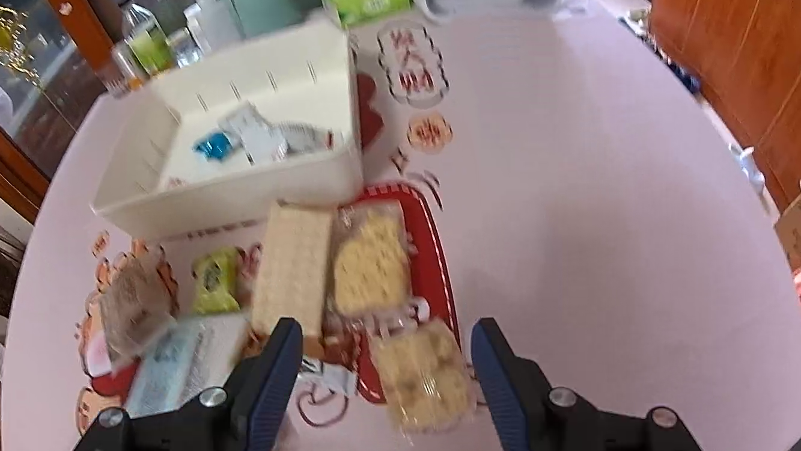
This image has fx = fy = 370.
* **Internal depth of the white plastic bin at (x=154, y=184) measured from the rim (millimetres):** 83
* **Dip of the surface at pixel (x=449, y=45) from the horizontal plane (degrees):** 0
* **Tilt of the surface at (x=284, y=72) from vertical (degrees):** 5
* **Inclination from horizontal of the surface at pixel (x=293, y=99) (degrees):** 2
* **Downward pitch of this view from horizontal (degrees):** 59
